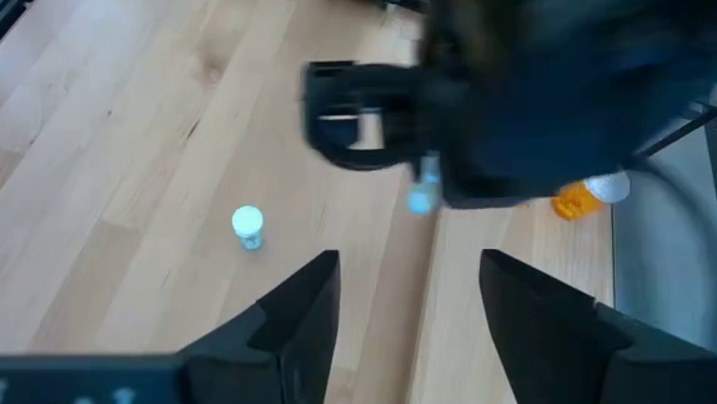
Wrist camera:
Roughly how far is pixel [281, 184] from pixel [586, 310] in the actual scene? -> About 0.397 m.
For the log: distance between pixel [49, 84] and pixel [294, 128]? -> About 0.268 m.
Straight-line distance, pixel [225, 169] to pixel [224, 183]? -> About 0.017 m.
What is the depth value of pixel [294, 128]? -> About 0.474 m.
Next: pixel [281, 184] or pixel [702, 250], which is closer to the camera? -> Pixel [281, 184].
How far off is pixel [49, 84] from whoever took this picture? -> About 0.442 m.
